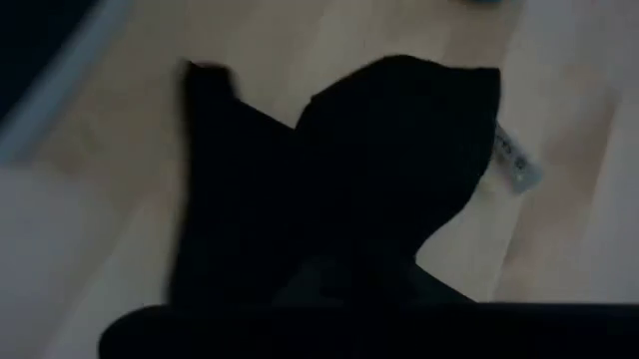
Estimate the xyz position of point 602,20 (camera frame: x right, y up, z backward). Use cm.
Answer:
(20.7, 12.0, -23.6)

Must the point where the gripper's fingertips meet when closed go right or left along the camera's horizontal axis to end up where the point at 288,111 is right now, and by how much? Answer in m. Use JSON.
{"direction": "left", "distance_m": 0.032}

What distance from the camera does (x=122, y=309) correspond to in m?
0.177

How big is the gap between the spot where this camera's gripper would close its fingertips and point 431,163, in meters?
0.107

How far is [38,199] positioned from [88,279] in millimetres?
57

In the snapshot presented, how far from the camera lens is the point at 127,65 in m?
0.207

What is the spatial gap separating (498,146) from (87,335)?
0.875 ft

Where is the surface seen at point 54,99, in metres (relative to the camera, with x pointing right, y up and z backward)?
(-0.161, 0.050, -0.192)

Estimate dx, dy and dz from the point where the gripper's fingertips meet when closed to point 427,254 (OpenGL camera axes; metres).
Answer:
(0.053, -0.024, -0.083)

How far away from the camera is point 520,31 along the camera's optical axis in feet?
0.756

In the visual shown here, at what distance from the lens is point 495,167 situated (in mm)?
207

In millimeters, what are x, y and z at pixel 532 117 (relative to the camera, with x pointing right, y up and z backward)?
(142, 44, -216)

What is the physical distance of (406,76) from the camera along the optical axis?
0.705 ft

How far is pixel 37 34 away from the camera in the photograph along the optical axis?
0.161 m

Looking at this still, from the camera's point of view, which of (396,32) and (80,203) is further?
(396,32)

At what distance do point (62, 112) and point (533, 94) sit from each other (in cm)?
30.7

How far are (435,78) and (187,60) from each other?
16.5 centimetres

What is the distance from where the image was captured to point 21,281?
177 millimetres

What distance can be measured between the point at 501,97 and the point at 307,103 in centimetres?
13.2

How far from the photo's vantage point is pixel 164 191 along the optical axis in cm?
19.2

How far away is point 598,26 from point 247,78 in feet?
0.845

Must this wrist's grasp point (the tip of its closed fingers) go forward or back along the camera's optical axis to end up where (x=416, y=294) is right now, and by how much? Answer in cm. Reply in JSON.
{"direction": "back", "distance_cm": 4.8}

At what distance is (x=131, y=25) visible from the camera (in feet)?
0.700
